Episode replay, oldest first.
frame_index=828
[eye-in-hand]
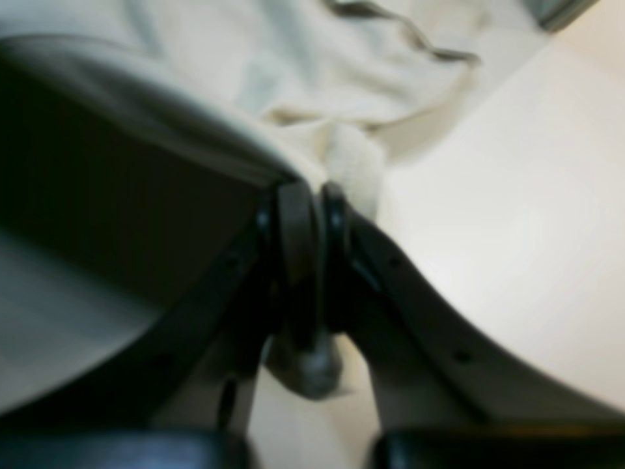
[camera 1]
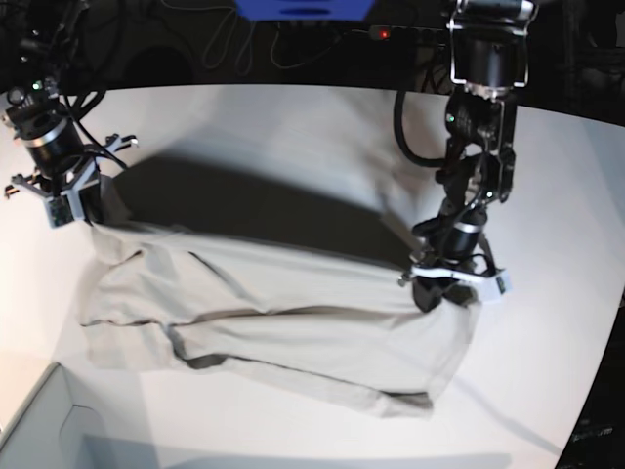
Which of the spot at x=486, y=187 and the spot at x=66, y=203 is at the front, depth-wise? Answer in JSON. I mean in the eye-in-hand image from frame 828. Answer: {"result": "spot at x=66, y=203"}
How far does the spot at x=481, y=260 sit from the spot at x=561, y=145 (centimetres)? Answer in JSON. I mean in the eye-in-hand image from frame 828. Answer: {"result_cm": 16.1}
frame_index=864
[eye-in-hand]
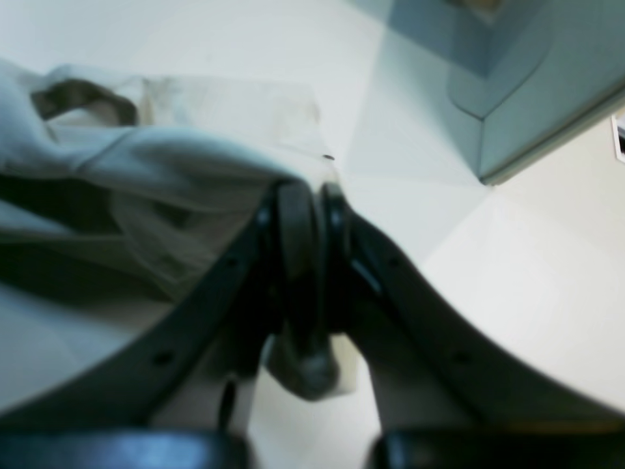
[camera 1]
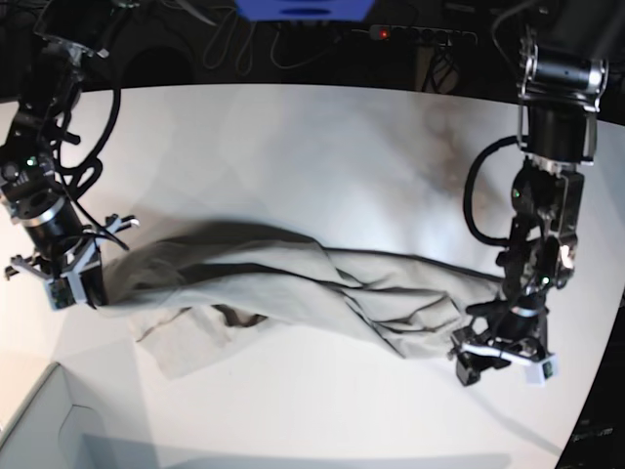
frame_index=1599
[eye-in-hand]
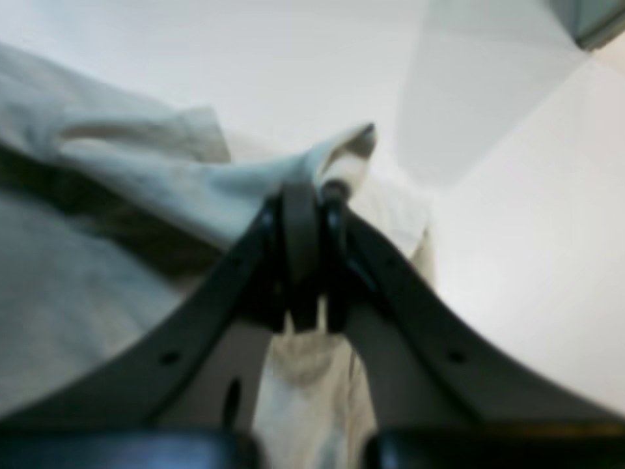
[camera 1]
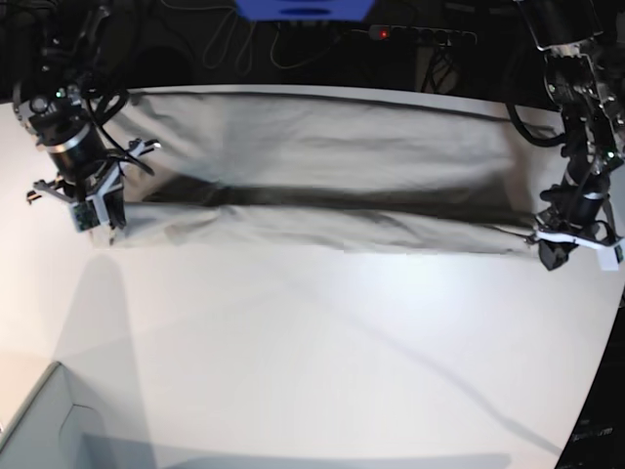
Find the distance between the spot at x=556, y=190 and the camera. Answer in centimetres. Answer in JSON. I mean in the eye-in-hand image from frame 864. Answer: {"result_cm": 46.7}
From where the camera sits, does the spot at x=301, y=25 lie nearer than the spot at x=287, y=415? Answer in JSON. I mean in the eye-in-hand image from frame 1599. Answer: {"result": false}
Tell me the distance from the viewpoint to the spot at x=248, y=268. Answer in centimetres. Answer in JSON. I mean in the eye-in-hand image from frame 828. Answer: {"result_cm": 8.4}
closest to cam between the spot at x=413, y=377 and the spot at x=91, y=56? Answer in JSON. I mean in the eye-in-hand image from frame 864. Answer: {"result": "spot at x=413, y=377"}
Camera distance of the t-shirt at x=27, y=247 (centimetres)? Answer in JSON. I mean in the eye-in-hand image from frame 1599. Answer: {"result_cm": 18.9}
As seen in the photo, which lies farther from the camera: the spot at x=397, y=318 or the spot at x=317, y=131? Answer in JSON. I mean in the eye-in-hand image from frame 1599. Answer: {"result": "spot at x=317, y=131"}
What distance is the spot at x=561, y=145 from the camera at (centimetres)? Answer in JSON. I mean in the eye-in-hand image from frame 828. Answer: {"result_cm": 34.6}
